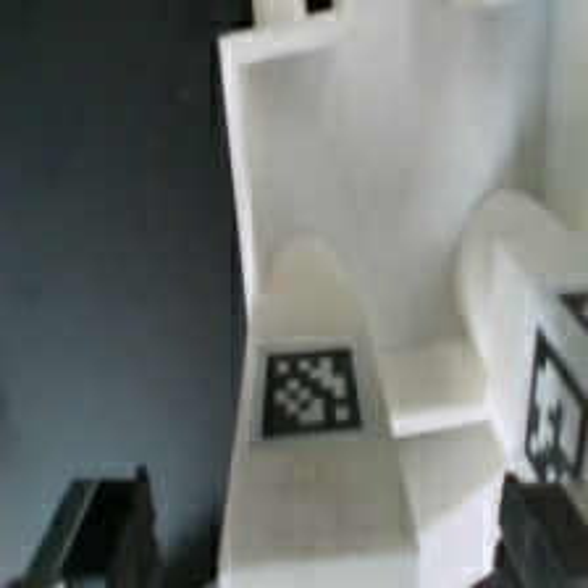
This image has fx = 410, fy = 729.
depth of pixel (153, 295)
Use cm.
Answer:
14.9 centimetres
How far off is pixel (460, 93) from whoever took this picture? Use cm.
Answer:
13.4 centimetres
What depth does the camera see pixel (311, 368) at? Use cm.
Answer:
9.2 centimetres
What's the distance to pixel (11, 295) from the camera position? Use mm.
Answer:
148 millimetres
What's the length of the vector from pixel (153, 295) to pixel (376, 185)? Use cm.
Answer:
8.2 centimetres
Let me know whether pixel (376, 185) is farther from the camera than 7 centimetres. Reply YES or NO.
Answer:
YES
